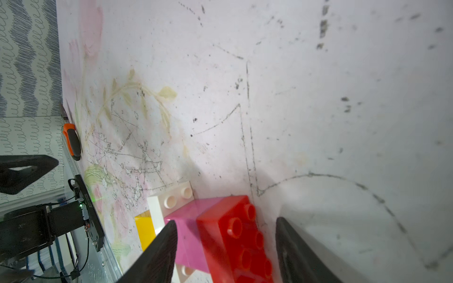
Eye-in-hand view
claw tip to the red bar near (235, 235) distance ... 1.3 cm.
